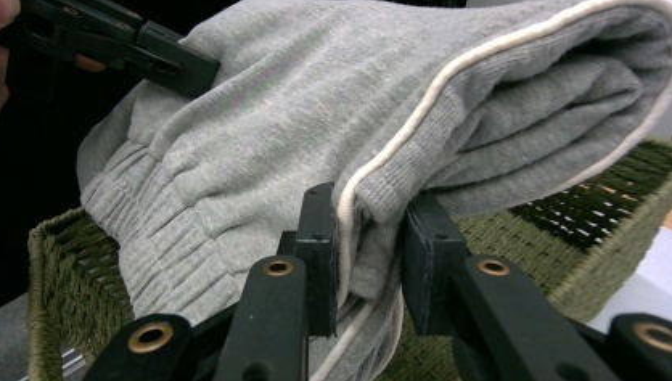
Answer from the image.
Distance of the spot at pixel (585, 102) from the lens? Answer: Estimated at 10.1 cm.
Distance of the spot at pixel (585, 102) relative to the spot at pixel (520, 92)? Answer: Straight line: 2.4 cm.
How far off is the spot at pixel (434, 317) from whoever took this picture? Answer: I'd estimate 7.8 cm.
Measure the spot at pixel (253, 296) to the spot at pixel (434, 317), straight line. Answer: Somewhere around 4.1 cm.
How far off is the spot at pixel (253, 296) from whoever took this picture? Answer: That's 6.4 cm.
